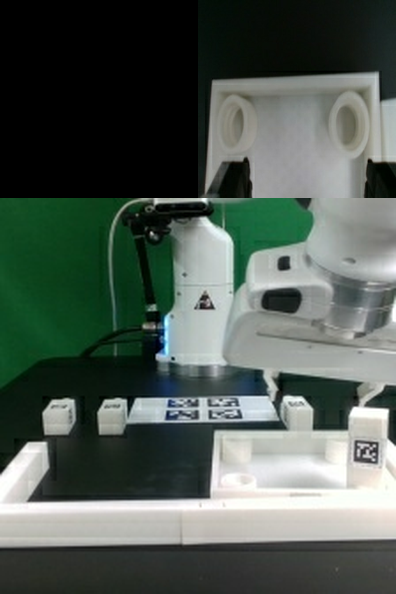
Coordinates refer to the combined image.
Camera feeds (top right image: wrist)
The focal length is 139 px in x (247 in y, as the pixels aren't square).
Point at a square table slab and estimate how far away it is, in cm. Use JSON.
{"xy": [295, 106], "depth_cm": 16.0}
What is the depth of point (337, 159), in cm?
14.9
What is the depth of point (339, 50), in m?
0.16
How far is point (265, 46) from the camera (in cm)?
17.3
